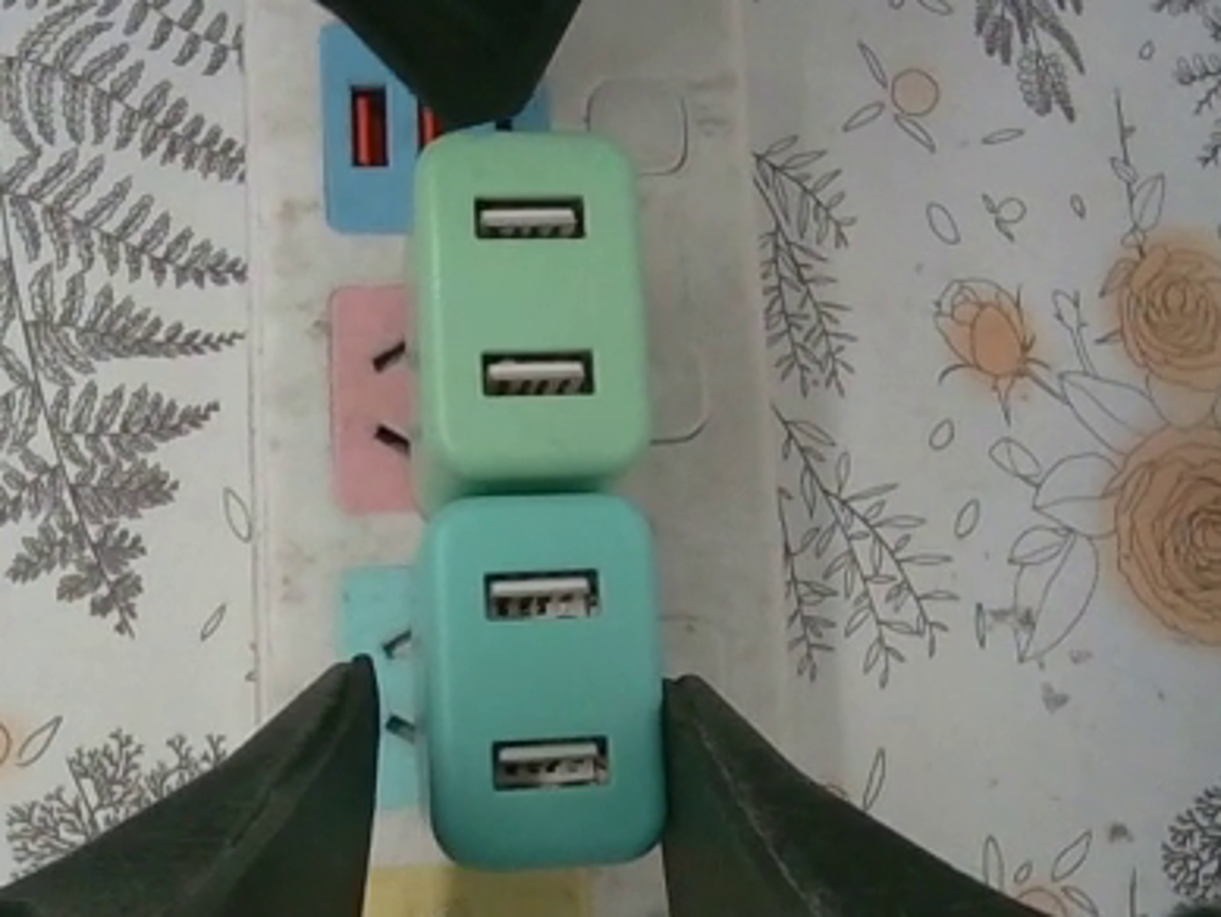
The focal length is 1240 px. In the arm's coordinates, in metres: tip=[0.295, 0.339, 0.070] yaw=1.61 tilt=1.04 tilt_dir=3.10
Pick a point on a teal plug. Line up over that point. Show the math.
Teal plug: at (538, 689)
Spot straight below the gripper: (513, 700)
Gap right in the image ≈ 0.000 m
Gap up in the image ≈ 0.001 m
Image right, in the arm's axes = (cos(yaw), sin(yaw)) = (cos(1.61), sin(1.61)) = (-0.039, 0.999)
Image up, in the arm's axes = (-sin(yaw), cos(yaw)) = (-0.999, -0.039)
Move = gap right · image right + gap up · image up = 0.000 · (-0.039, 0.999) + 0.001 · (-0.999, -0.039) = (-0.001, 0.000) m
New position = tip + move = (0.295, 0.339) + (-0.001, 0.000) = (0.294, 0.339) m
Distance to move = √((-0.001)² + 0.000²) = 0.001 m
Lined up to begin with (within 0.02 m)? 0.001 < 0.02, so yes
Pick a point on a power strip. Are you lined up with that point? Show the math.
Power strip: at (290, 265)
Spot straight below the gripper: (513, 700)
Gap right in the image ≈ -0.031 m
Gap up in the image ≈ 0.064 m
Image right, in the arm's axes = (cos(yaw), sin(yaw)) = (cos(1.61), sin(1.61)) = (-0.039, 0.999)
Image up, in the arm's axes = (-sin(yaw), cos(yaw)) = (-0.999, -0.039)
Move = gap right · image right + gap up · image up = -0.031 · (-0.039, 0.999) + 0.064 · (-0.999, -0.039) = (-0.063, -0.033) m
New position = tip + move = (0.295, 0.339) + (-0.063, -0.033) = (0.232, 0.306) m
Distance to move = √((-0.063)² + (-0.033)²) = 0.071 m
Lined up (within 0.02 m)? 0.071 ≥ 0.02, so no
